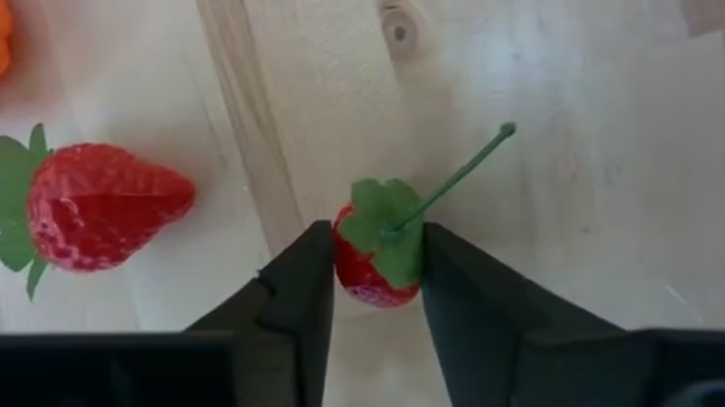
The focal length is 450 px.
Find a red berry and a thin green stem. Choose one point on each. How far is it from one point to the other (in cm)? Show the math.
Red berry: at (105, 197), depth ≈ 10.0 cm
Thin green stem: at (507, 130), depth ≈ 10.7 cm
Offset in the image plane ≈ 9.4 cm
Depth offset = 10.7 - 10.0 = 0.7 cm
Distance = √(offset in the image plane² + depth offset²) = √(9.4² + 0.7²) = 9.4 cm
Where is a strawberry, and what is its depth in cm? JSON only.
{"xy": [379, 222], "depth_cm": 10.0}
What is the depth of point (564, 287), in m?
0.11
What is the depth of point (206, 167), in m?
0.12
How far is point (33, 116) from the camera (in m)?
0.13
